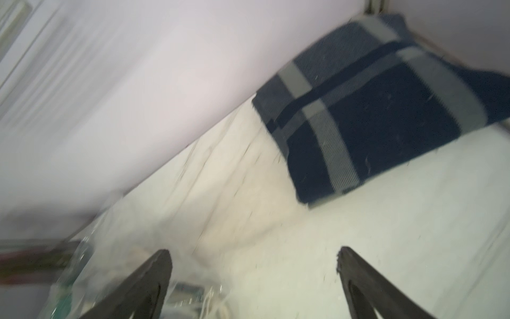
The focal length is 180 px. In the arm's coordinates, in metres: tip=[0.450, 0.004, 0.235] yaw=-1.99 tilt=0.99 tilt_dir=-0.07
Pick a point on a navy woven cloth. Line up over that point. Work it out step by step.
Navy woven cloth: pixel (367, 102)
Going straight down, the gripper lands at: (320, 251)
Gap right in the image: about 0.100 m
Gap up in the image: about 0.178 m
Image right, in the arm's axes = (cos(yaw), sin(yaw)) = (cos(-1.99), sin(-1.99)) = (-0.407, -0.913)
Image up, in the arm's axes = (-sin(yaw), cos(yaw)) = (0.913, -0.407)
Move = gap right * image right + gap up * image up = 0.100 * (-0.407, -0.913) + 0.178 * (0.913, -0.407) = (0.122, -0.164) m
New position = tip + move = (0.450, 0.004) + (0.122, -0.164) = (0.572, -0.160) m
Length of the move = sqrt(0.122^2 + (-0.164)^2) = 0.204 m
Lined up already (within 0.02 m)? 0.204 >= 0.02, so no
